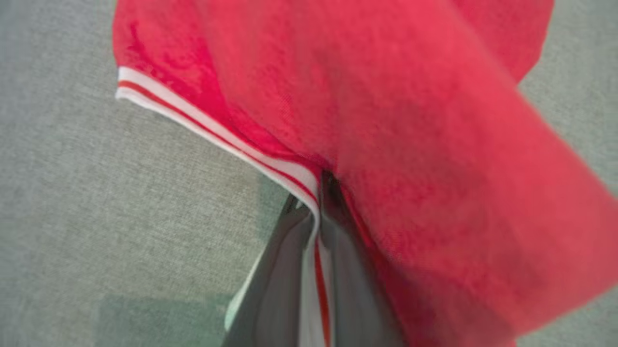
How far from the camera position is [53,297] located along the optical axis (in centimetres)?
9.1

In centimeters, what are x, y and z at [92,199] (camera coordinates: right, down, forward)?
(-9.0, 1.4, 9.5)

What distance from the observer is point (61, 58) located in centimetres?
10.2

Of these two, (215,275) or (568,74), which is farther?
(568,74)

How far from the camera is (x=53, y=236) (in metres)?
0.093

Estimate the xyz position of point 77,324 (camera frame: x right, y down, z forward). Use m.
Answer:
(-0.094, 0.065, 0.090)

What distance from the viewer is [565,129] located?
0.111 m

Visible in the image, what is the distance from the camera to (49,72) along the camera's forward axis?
10.2 cm

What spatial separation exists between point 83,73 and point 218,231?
9.4 centimetres

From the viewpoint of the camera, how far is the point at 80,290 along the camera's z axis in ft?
0.300

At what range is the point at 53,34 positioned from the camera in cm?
10.4

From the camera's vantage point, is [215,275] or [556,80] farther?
[556,80]

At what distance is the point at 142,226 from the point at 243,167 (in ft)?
0.155

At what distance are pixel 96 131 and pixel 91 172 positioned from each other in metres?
0.018

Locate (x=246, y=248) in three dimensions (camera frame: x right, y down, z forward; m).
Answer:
(-0.025, 0.034, 0.095)

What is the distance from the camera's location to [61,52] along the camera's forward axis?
0.103 m

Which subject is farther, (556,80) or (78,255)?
(556,80)

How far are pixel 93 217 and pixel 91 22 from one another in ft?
0.296

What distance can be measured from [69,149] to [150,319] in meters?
0.080

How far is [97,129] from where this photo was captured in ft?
0.323
